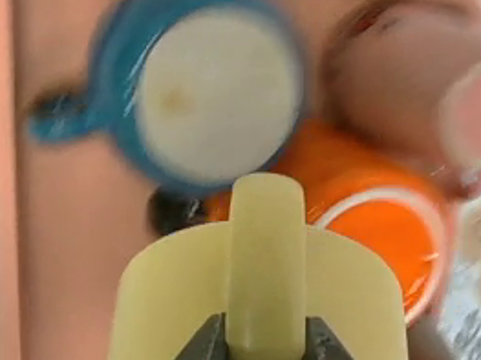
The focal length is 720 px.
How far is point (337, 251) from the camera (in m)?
0.171
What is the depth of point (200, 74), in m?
0.255
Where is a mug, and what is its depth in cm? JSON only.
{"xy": [196, 88], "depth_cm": 25.6}
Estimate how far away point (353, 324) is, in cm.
16.3
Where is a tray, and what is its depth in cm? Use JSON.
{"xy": [66, 203], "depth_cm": 32.2}
